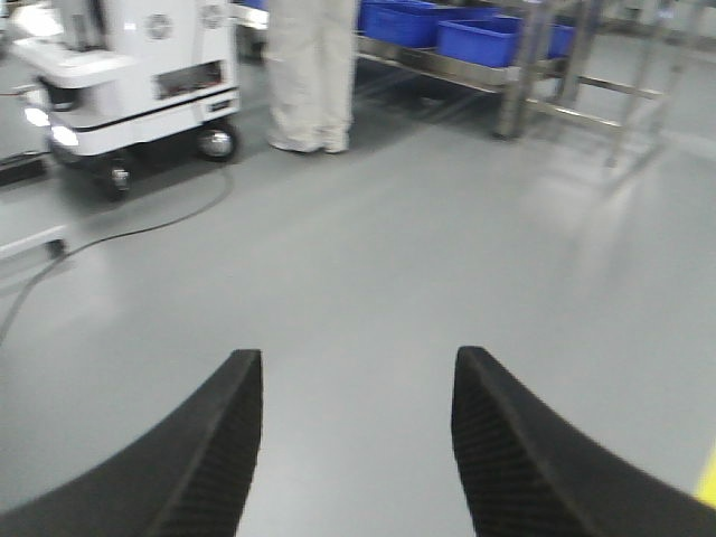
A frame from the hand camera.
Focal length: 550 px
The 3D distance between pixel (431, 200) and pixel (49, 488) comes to 5 feet.
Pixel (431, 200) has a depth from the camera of 8 feet.
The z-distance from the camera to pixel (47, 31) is 8 feet.
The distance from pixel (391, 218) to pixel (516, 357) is 3 feet.
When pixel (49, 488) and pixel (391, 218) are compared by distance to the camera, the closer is pixel (49, 488).
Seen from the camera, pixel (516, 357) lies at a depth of 5 feet.
